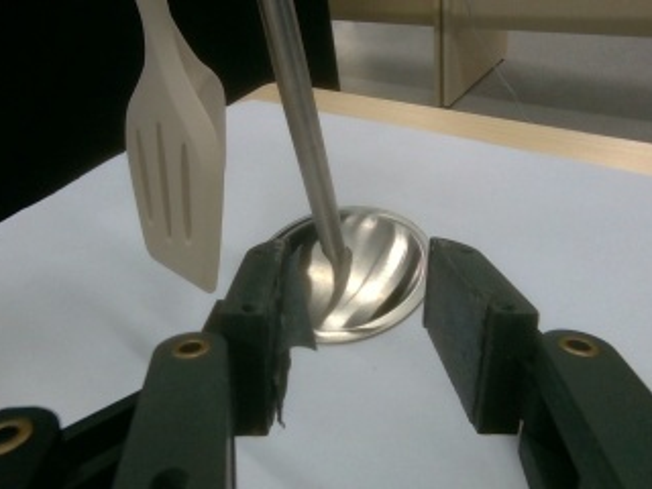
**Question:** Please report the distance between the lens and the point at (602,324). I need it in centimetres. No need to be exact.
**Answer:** 28 cm.

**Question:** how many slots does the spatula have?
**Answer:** the spatula has three slots.

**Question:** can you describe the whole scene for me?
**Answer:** two dark gripper fingers reach in from the bottom over a table with a white covering. between them is a shiny round metal piece with a metal rod coming down to it, and a pale slotted spatula hangs to the left. behind the table there's a dark area on the left and some light wooden furniture on a grey floor.

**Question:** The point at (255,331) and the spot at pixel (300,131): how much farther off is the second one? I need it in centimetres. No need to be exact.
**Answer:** The spot at pixel (300,131) is farther by 19 cm.

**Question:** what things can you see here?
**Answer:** a slotted spatula, a shiny metal bowl-shaped piece with a metal rod, dark gripper fingers, a white-covered table

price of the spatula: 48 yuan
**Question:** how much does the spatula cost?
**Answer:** 48 yuan

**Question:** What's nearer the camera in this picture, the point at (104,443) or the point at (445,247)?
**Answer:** The point at (104,443) is nearer.

